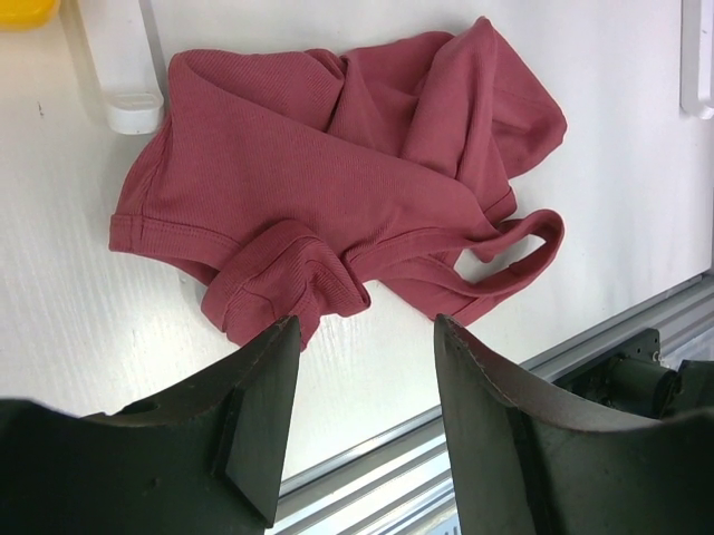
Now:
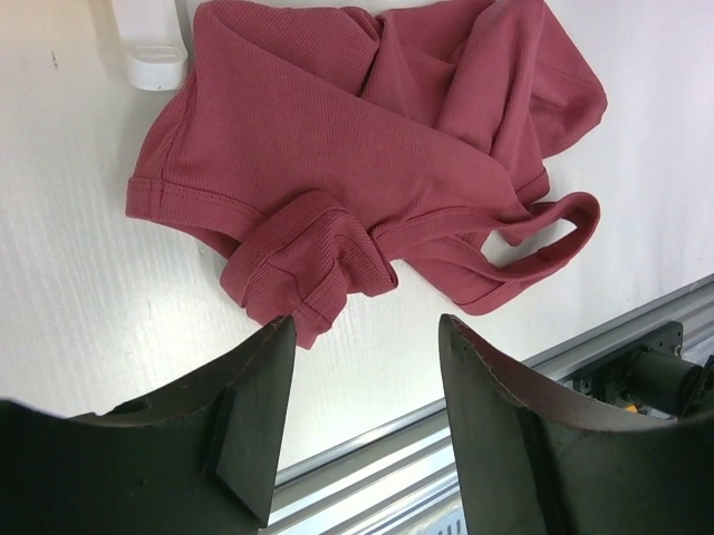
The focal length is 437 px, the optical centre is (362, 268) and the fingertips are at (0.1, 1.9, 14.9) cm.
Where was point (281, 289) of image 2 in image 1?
[258, 313]
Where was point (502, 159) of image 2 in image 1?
[468, 182]
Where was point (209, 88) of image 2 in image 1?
[184, 131]
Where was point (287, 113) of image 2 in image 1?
[257, 150]
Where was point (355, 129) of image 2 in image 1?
[323, 162]
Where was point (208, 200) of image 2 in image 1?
[186, 232]
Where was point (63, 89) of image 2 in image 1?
[48, 136]
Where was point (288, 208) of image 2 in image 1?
[262, 238]
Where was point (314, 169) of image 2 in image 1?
[285, 201]
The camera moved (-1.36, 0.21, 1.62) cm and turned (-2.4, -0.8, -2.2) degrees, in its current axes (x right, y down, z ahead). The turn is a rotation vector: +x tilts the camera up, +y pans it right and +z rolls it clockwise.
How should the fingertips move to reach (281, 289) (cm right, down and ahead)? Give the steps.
Same point in image 1: (258, 313)
Lens distortion: small
Corrected for the turn = (258, 313) rotated by (2.4, 0.8, 2.2) degrees = (263, 291)
Disparity in x = 263 − 281 = -18 px
Pixels from centre = 263 − 362 = -99 px
Depth = (focal length × move right − pixels from centre × move ahead) ÷ disparity = (437 × (-1.36) − (-99) × 1.62) ÷ (-18) = (-594.32 − (-160.38)) ÷ (-18) = -433.94 ÷ (-18) = 24.1 cm
Right of the camera = (x − centre x) × depth ÷ focal length = (281 − 362) × 24.1 ÷ 437 = -4.5 cm
Down from the camera = (y − centre y) × depth ÷ focal length = (289 − 268) × 24.1 ÷ 437 = 1.2 cm
Offset = (right, down, depth) − fingertips = (-4.5, 1.2, 24.1) − (0.1, 1.9, 14.9) = (-4.6, -0.7, 9.2) cm
If I closed now, would that point be between the fingertips? no
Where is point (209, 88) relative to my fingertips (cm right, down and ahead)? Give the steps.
Same point in image 1: (184, 131)
Lens distortion: small
Corrected for the turn = (184, 131) rotated by (2.4, 0.8, 2.2) degrees = (194, 105)
Disparity in y = 105 − 88 = 17 px
Pixels from centre = 105 − 268 = -163 px
Depth = (focal length × move down − pixels from centre × move ahead) ÷ disparity = (437 × 0.21 − (-163) × 1.62) ÷ 17 = (91.77 − (-264.06)) ÷ 17 = 355.83 ÷ 17 = 20.9 cm
Right of the camera = (x − centre x) × depth ÷ focal length = (209 − 362) × 20.9 ÷ 437 = -7.3 cm
Down from the camera = (y − centre y) × depth ÷ focal length = (88 − 268) × 20.9 ÷ 437 = -8.6 cm
Offset = (right, down, depth) − fingertips = (-7.3, -8.6, 20.9) − (0.1, 1.9, 14.9) = (-7.4, -10.5, 6.0) cm
If I closed now, would that point be between the fingertips? no
